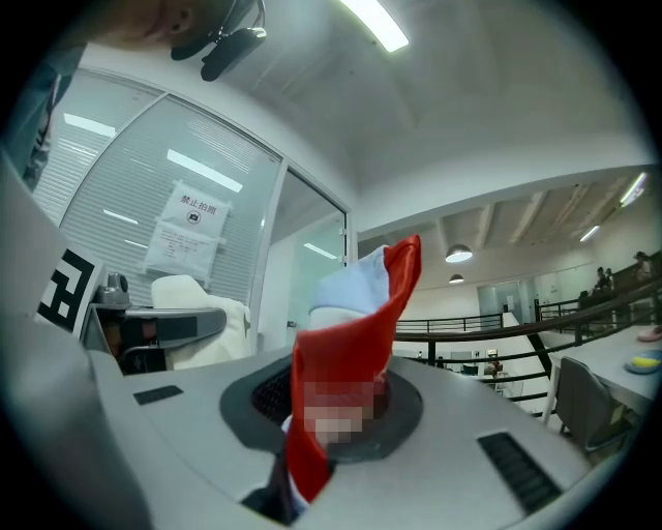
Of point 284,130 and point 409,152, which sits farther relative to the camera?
point 409,152

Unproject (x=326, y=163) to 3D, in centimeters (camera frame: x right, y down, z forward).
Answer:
(-3.9, -115.2, 155.9)

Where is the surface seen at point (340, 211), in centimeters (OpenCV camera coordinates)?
(12.6, -62.6, 173.6)

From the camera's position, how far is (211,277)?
0.696 metres

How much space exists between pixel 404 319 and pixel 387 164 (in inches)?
223.14

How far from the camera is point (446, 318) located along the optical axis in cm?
476.3

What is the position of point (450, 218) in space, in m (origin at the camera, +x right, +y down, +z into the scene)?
(3.039, -1.187, 3.271)

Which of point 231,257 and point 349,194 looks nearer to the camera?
point 231,257

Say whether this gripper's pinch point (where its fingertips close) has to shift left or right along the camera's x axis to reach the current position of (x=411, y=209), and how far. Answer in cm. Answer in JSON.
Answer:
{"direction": "right", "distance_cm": 83.0}

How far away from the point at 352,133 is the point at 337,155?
1.629 ft

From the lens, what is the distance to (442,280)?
5089mm

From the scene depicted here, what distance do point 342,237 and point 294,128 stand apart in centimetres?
126.5

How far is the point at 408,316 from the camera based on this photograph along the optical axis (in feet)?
18.482

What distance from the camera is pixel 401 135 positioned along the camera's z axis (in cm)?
164.0

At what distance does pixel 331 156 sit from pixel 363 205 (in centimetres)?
72.2

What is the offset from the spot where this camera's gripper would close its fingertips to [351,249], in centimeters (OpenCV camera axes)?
(22.9, -22.0, 150.2)

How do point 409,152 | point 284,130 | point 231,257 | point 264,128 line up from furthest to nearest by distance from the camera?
point 409,152 > point 284,130 > point 264,128 > point 231,257

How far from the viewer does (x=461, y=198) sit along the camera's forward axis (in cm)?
109.2

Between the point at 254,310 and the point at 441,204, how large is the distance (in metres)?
1.733

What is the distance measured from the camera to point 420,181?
142.2cm

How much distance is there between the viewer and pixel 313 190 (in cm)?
145.6

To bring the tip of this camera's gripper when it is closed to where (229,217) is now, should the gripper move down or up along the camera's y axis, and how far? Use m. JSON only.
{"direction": "up", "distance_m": 0.332}

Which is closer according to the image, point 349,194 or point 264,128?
point 264,128

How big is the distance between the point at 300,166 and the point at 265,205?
1.926 feet

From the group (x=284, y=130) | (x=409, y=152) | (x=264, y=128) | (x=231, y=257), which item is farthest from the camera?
(x=409, y=152)

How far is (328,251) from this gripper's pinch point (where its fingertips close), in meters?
1.580

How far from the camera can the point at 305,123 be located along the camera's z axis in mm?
1424
